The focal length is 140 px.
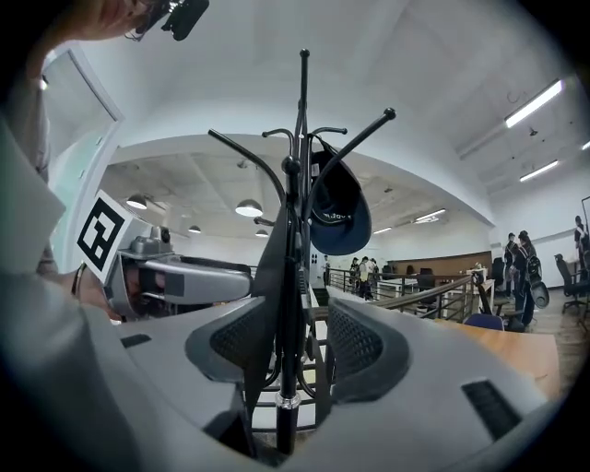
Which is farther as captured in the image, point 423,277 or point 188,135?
point 423,277

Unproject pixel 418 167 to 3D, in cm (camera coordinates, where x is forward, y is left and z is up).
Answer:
(113.9, -131.9, 71.8)

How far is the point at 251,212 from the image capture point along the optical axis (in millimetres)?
2465

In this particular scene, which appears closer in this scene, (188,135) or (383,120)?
(383,120)

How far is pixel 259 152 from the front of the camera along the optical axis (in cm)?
103.3

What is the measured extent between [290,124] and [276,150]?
9.65 inches

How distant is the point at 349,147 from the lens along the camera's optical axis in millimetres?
210

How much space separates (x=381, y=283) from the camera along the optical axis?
3.319 meters

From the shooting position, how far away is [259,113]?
0.926 meters

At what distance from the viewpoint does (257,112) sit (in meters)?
0.925

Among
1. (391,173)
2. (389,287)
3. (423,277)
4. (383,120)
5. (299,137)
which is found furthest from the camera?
(389,287)

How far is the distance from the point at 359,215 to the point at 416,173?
148.2cm

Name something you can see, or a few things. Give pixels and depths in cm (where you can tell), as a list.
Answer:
- upturned hook (369, 130): 18.7 cm
- bag (267, 312)
- strap (265, 277)

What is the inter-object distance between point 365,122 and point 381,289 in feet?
12.116

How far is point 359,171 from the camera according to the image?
1.187 m

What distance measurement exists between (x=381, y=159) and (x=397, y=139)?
0.613m

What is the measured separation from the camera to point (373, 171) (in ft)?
3.852

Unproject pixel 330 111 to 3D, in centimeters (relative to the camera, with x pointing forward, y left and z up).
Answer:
(109.4, -33.7, 121.0)
